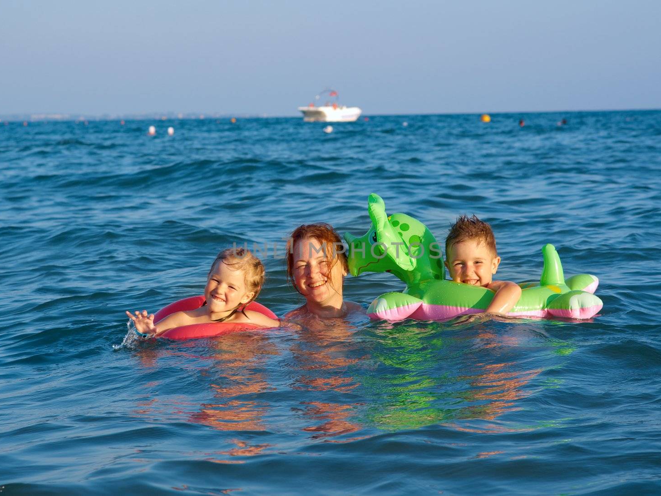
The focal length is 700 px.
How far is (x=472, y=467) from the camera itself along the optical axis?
10.0ft

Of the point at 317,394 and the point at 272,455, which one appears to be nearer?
the point at 272,455

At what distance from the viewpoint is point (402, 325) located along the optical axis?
545 centimetres

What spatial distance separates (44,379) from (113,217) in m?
7.21

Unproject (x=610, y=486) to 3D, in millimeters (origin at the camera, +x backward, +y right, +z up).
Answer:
(-2880, 1151, -977)

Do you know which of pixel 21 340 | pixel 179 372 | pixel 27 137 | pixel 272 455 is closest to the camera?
pixel 272 455

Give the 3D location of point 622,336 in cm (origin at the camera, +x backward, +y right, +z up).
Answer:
(-511, 212, -64)

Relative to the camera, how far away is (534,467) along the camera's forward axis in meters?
3.04

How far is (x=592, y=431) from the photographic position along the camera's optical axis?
341cm

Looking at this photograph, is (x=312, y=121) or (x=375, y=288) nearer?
(x=375, y=288)

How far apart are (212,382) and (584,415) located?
7.10ft

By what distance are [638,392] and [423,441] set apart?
1.48 meters

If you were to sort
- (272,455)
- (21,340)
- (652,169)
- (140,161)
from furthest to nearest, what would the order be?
(140,161), (652,169), (21,340), (272,455)

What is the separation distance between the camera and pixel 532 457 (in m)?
3.12

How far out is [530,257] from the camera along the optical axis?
8333 millimetres

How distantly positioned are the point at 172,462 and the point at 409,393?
56.6 inches

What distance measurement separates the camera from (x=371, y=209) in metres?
5.31

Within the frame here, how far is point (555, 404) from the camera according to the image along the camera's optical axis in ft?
12.4

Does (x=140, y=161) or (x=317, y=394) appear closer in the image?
(x=317, y=394)

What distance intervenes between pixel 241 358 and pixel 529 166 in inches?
589

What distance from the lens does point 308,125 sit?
68331mm

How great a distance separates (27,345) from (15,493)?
289 cm

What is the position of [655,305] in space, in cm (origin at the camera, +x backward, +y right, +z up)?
(-618, 286, -51)
